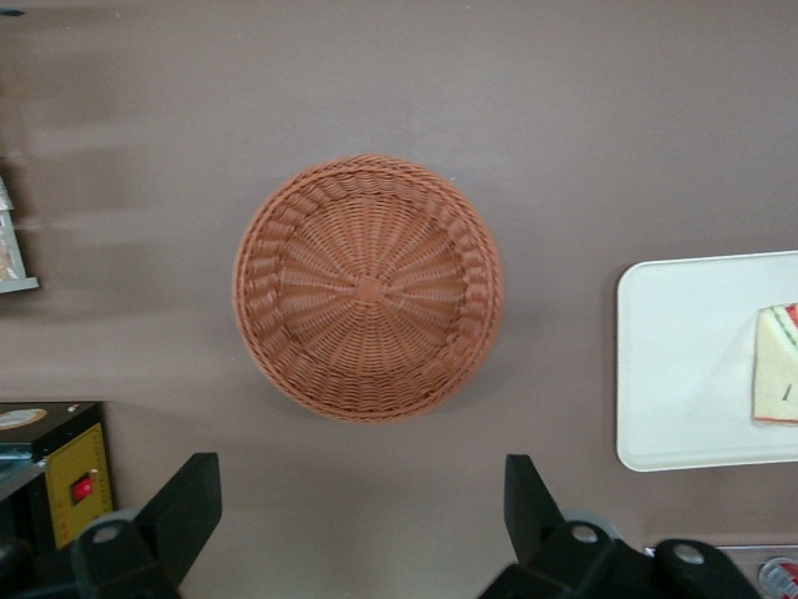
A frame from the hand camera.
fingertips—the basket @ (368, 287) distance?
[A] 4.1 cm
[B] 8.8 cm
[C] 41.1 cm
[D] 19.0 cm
C
